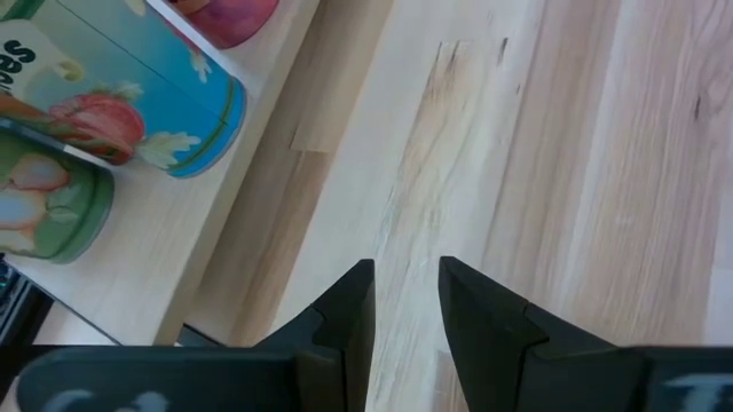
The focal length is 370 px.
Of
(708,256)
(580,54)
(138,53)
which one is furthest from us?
(580,54)

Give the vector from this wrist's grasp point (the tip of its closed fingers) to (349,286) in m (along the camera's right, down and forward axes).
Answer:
(-0.015, -0.002, -0.025)

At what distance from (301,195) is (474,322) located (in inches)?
6.34

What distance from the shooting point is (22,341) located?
0.289 m

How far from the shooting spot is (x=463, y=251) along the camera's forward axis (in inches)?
6.59

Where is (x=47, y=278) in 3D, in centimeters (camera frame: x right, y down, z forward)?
(-20.4, 4.3, 23.2)

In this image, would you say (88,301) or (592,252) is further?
(88,301)

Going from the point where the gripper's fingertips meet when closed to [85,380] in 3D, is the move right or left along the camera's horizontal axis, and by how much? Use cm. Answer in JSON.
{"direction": "left", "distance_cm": 3.8}

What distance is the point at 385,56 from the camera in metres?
0.231

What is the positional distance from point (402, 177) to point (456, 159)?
0.095 feet

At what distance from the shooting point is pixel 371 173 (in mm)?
205

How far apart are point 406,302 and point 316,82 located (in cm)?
16.1

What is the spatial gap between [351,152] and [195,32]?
0.130 meters

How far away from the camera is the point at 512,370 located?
2.45 inches

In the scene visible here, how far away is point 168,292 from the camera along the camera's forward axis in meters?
0.177

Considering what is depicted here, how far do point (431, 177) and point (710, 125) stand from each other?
0.366ft

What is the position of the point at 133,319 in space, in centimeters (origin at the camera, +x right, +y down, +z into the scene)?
(-11.7, 5.4, 18.2)

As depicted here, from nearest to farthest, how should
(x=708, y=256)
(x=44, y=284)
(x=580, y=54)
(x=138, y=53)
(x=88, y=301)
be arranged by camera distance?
(x=708, y=256) → (x=138, y=53) → (x=580, y=54) → (x=88, y=301) → (x=44, y=284)

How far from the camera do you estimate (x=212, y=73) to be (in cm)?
18.3

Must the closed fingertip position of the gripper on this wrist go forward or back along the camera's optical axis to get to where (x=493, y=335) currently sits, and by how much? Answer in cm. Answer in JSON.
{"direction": "back", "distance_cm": 4.0}

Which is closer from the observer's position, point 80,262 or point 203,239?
point 203,239

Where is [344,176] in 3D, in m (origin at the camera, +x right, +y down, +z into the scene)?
(-0.015, -0.019, 0.213)

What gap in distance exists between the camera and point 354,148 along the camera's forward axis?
21.7 centimetres

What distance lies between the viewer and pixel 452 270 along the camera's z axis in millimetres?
94

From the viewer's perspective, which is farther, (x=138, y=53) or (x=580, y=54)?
(x=580, y=54)

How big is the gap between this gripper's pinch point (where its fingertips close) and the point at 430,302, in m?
0.063

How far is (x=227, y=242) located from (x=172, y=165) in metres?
0.064
